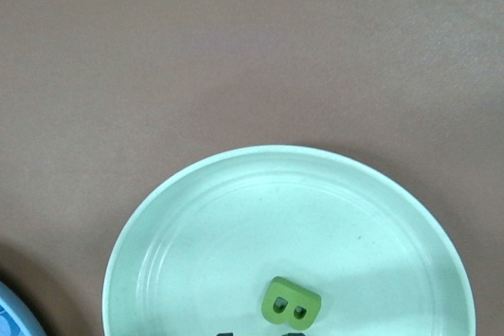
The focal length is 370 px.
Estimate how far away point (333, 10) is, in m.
0.183
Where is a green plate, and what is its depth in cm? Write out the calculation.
Position in the image: (251, 215)
Endpoints: (109, 262), (470, 290)
Size in pixels = √((470 - 109)² + (290 - 262)²) = 362 px
Real size ≈ 18.6 cm
Distance = focal length × real size / size in pixels = 370 × 18.6 / 362 = 19.0 cm
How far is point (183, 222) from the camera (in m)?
0.208
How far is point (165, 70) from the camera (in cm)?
19.9
